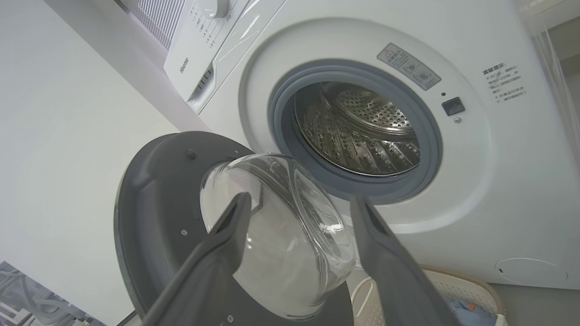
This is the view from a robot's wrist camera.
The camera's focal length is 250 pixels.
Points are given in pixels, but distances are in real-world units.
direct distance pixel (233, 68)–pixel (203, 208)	0.266 metres.
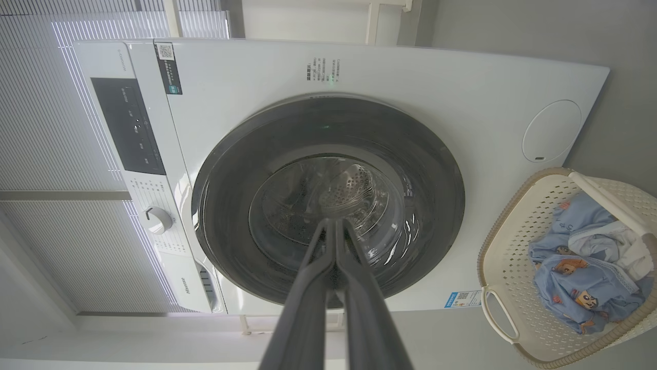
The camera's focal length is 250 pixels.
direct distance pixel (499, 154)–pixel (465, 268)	0.279 metres.
